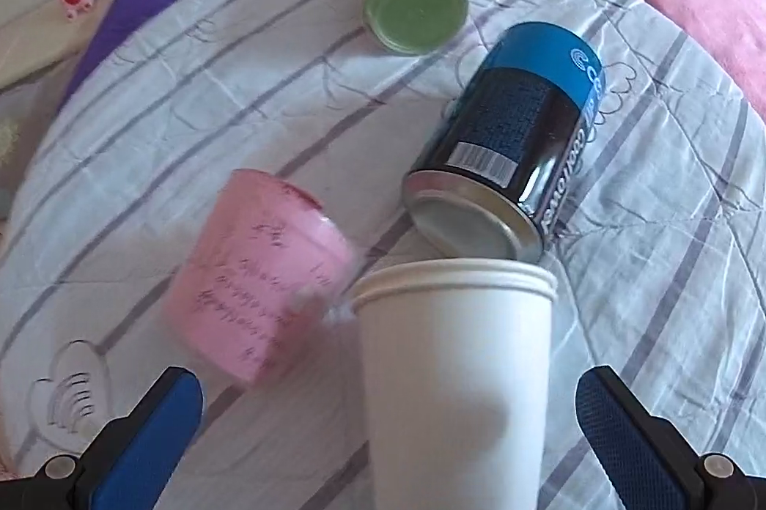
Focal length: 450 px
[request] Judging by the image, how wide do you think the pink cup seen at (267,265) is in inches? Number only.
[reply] 2.1
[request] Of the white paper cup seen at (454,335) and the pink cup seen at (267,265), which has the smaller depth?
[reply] white paper cup
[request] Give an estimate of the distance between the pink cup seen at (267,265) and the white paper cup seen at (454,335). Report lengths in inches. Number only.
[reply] 2.6
